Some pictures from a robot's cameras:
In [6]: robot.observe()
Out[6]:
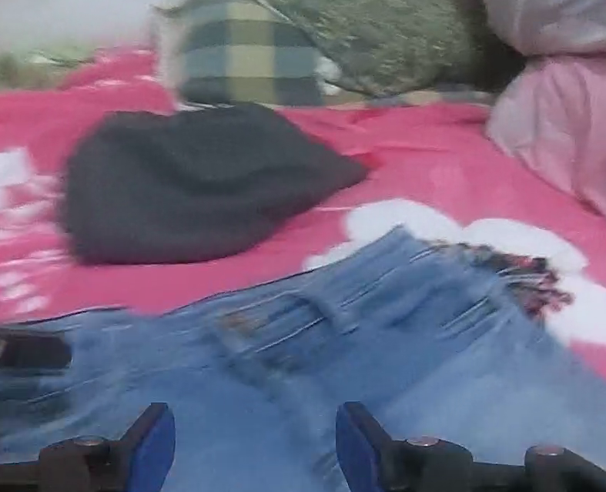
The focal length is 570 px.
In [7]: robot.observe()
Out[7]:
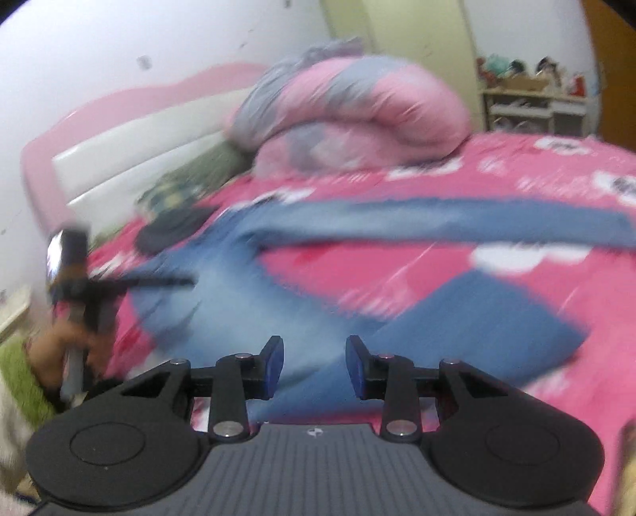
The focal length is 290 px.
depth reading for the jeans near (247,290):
395 mm
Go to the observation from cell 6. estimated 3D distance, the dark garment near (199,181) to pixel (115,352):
186 mm
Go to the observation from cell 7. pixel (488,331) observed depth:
213 mm
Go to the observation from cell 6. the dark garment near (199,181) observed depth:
437 mm
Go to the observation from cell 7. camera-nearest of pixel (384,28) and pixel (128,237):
Pixel (128,237)
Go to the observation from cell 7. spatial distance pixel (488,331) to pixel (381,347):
94 mm
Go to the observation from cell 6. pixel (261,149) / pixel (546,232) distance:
265 mm
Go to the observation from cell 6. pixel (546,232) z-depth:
492 mm
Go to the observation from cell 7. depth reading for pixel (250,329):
328 mm
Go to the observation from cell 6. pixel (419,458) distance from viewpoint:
91 mm
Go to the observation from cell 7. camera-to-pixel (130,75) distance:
873 mm
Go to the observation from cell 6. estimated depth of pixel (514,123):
636 mm
